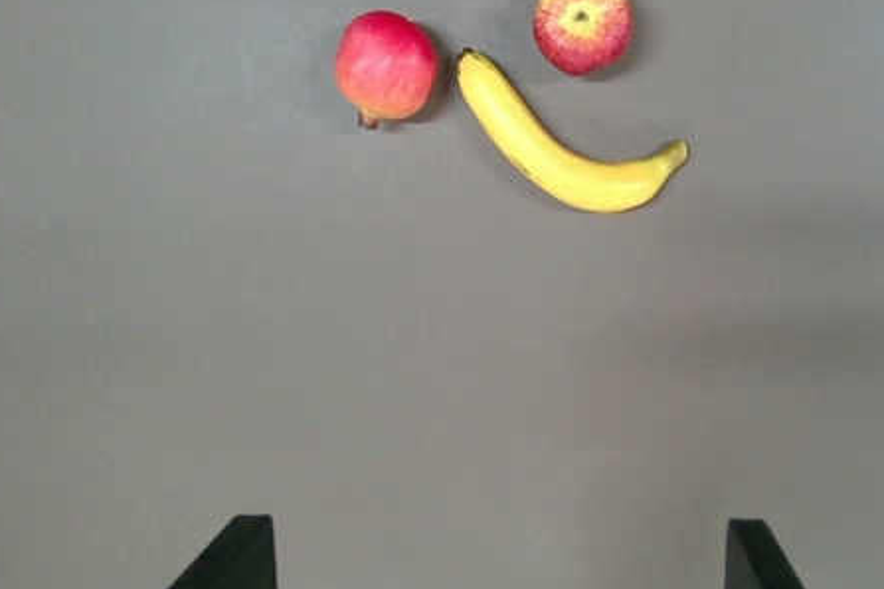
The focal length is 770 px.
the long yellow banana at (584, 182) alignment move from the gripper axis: 4 cm to the right; 9 cm up
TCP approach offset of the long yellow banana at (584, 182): 44 cm
